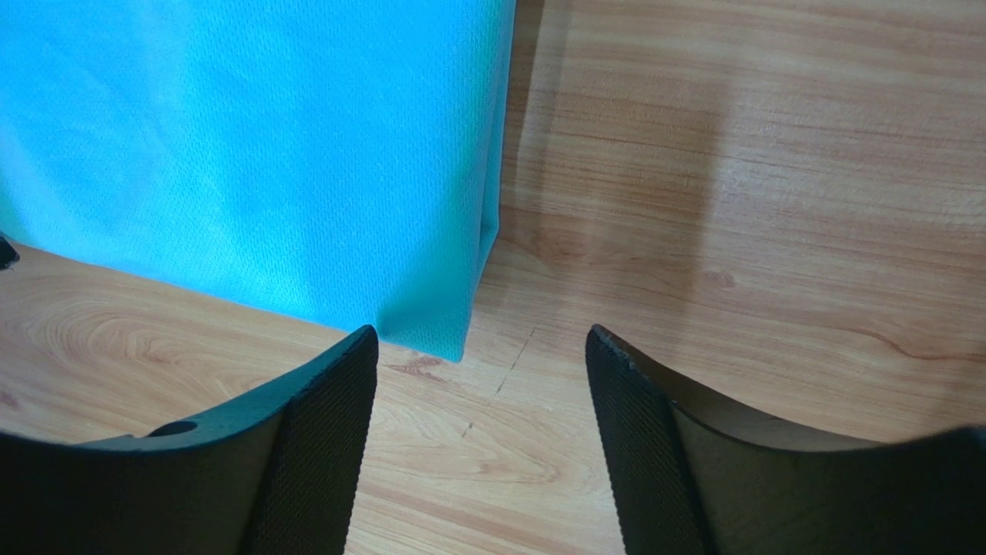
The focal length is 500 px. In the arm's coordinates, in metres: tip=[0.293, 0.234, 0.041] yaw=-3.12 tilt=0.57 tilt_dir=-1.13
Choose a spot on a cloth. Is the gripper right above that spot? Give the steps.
Cloth: at (251, 141)
Spot straight below the gripper: (504, 298)
Gap right in the picture: about -0.070 m
Gap up in the picture: about 0.056 m
Picture right, in the arm's axes = (cos(yaw), sin(yaw)) = (cos(-3.12), sin(-3.12)) = (-1.000, -0.022)
Picture up, in the arm's axes = (-sin(yaw), cos(yaw)) = (0.022, -1.000)
Move = gap right * picture right + gap up * picture up = -0.070 * (-1.000, -0.022) + 0.056 * (0.022, -1.000) = (0.071, -0.054) m
New position = tip + move = (0.293, 0.234) + (0.071, -0.054) = (0.364, 0.180) m
Length of the move = sqrt(0.071^2 + (-0.054)^2) = 0.089 m
Lined up (within 0.02 m)? 0.089 >= 0.02, so no
